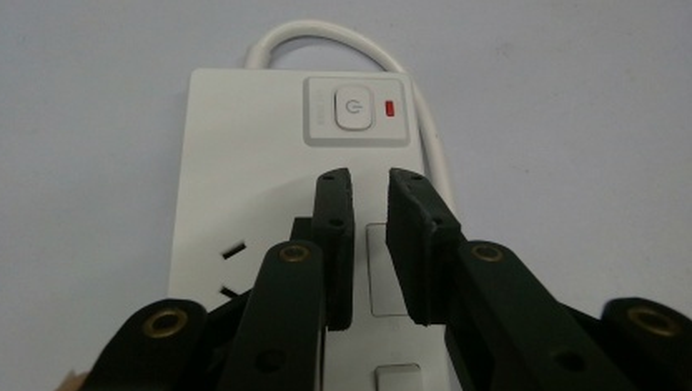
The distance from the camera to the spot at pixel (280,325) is 6 centimetres.
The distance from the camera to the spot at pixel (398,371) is 11 centimetres.
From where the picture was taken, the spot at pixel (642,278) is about 15 centimetres away.
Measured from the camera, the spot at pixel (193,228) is 12 centimetres away.
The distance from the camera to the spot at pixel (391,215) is 10 centimetres.
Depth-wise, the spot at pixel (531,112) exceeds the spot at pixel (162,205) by 3 centimetres.
